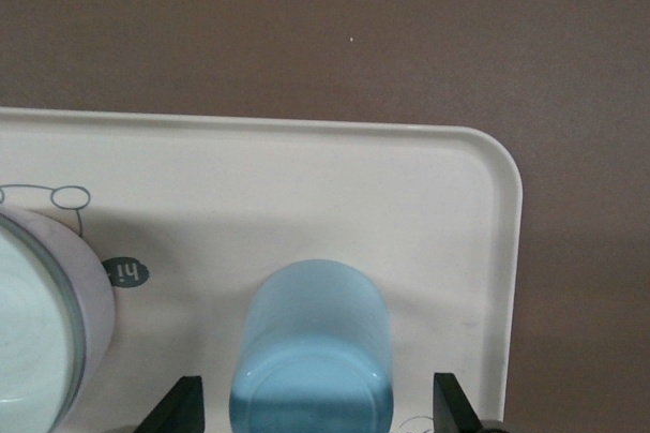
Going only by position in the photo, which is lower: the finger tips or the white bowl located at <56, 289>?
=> the finger tips
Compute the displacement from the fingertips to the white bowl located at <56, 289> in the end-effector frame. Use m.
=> left by 0.099 m; up by 0.039 m; back by 0.006 m
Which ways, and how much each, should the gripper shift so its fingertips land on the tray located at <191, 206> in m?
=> left by 0.068 m; up by 0.069 m; forward by 0.050 m
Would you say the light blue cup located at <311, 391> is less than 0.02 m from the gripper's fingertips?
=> no
